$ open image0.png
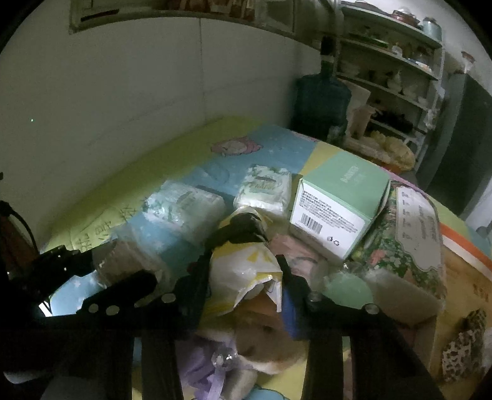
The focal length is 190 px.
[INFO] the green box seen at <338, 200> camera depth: 13.0 cm
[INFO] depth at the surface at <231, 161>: 28.7 cm
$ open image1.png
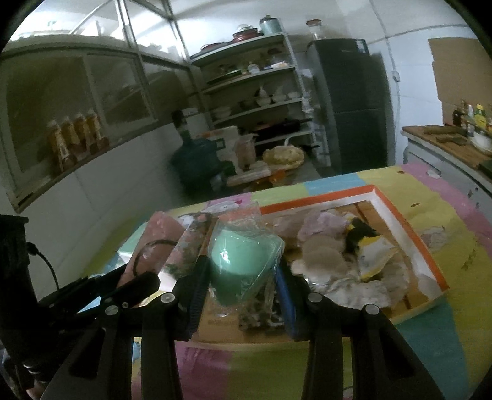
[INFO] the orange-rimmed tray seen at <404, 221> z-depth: 19.6 cm
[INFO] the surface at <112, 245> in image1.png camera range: 47.1 cm
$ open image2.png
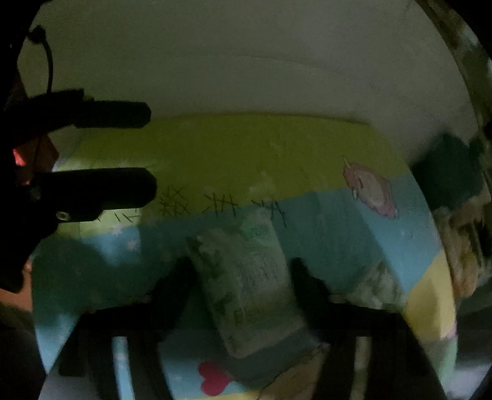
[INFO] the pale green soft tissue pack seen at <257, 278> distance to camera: 9.1 cm
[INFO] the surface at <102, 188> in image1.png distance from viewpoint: 55.4 cm
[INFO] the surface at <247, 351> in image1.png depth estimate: 15.5 cm
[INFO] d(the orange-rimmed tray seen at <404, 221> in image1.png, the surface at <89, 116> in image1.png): 92.8 cm
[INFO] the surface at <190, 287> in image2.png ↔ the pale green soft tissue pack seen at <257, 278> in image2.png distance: 4.3 cm
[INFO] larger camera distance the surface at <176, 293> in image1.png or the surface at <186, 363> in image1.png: The surface at <186, 363> in image1.png
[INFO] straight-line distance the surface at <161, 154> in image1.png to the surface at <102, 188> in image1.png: 46.6 cm
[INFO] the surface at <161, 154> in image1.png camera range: 97.0 cm
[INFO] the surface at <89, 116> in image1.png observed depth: 50.3 cm
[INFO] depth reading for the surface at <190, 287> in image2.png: 10.4 cm
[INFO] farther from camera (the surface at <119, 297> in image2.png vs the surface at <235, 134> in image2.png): The surface at <235, 134> in image2.png
